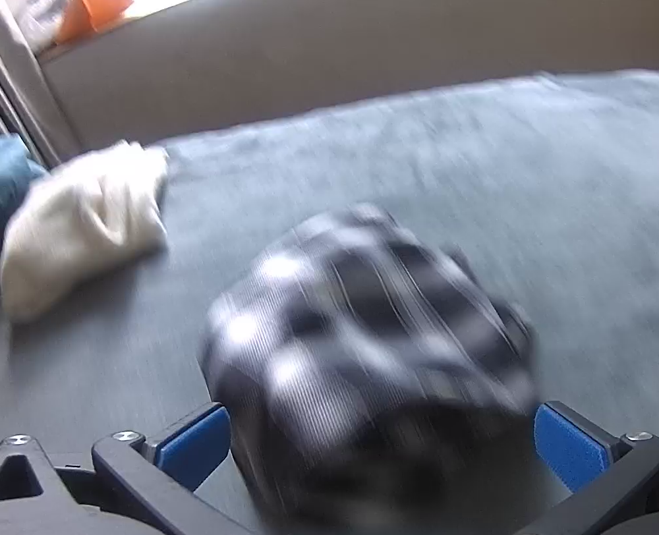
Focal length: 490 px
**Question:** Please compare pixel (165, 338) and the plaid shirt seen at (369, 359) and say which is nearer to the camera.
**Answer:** I'd say the plaid shirt seen at (369, 359).

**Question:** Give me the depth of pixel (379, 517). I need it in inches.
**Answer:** Maybe 9.8 in.

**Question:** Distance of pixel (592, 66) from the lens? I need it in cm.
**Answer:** Estimated at 110.1 cm.

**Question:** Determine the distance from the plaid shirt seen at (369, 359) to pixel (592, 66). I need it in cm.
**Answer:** It comes to 124.9 cm.

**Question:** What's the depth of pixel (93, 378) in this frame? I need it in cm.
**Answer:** 41.7 cm, roughly.

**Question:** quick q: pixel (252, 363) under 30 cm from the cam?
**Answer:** yes

